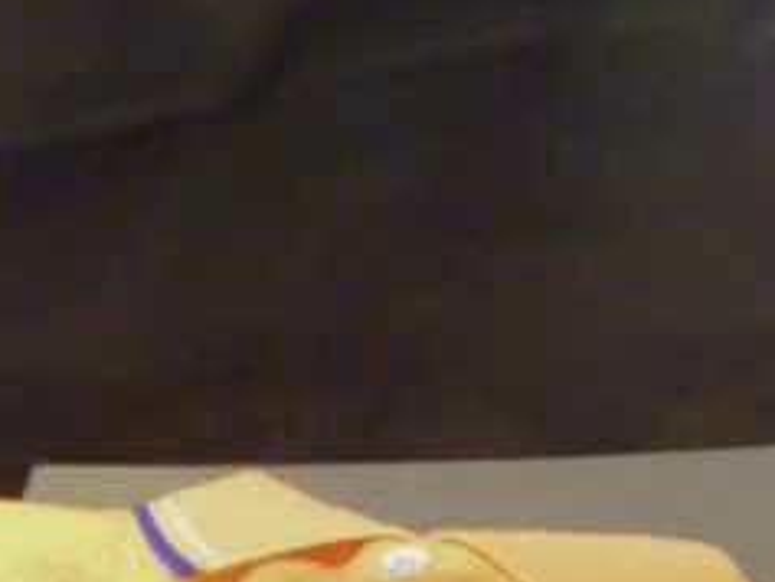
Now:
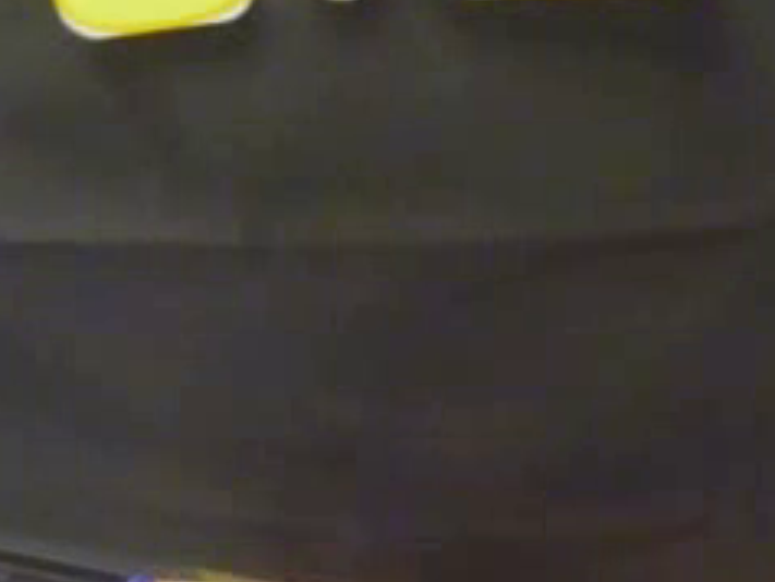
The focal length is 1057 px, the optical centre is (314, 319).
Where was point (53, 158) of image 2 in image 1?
out of view
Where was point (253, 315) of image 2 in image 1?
out of view
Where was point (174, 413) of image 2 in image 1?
out of view
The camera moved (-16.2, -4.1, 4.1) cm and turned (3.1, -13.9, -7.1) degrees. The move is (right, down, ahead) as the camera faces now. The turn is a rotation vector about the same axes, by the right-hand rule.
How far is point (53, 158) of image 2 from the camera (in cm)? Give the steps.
Same point in image 1: out of view, so can't triangulate
Depth ≈ 65.5 cm
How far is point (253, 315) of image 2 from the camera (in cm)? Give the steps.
Same point in image 1: out of view, so can't triangulate
Depth ≈ 70.0 cm
